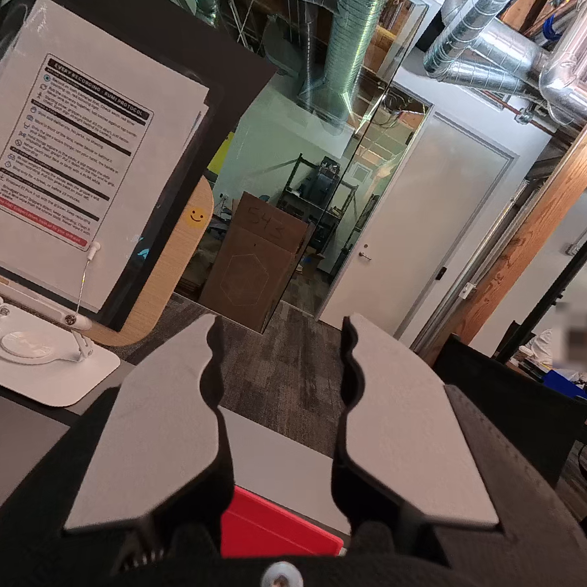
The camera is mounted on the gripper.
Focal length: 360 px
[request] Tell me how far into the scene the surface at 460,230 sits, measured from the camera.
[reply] Around 4017 millimetres.
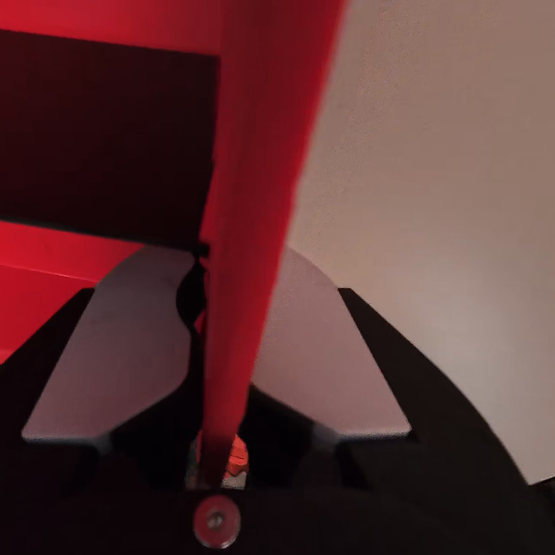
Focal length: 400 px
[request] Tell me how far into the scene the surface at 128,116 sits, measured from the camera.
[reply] Around 98 millimetres.
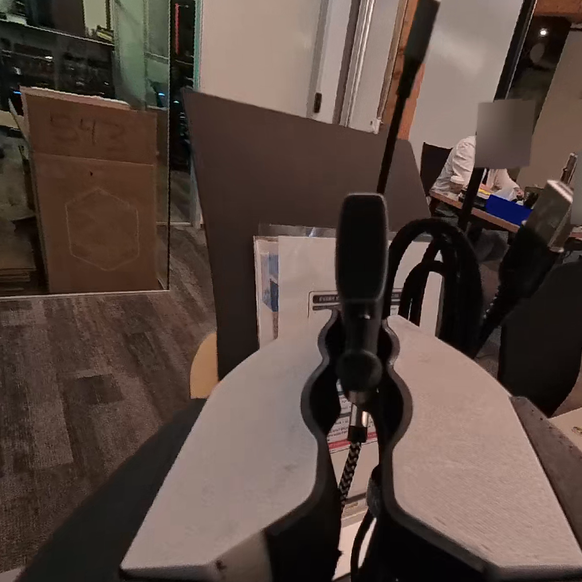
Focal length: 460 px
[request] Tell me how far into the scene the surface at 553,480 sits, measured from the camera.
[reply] Around 67 millimetres.
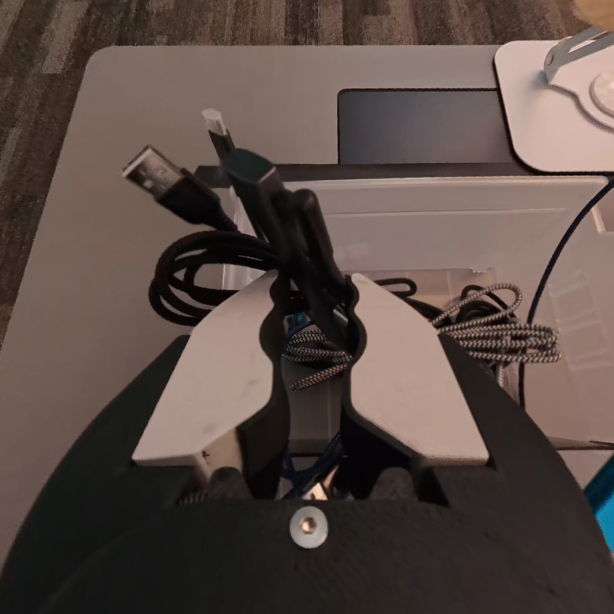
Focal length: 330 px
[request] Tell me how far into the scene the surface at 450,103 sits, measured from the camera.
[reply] Around 324 millimetres.
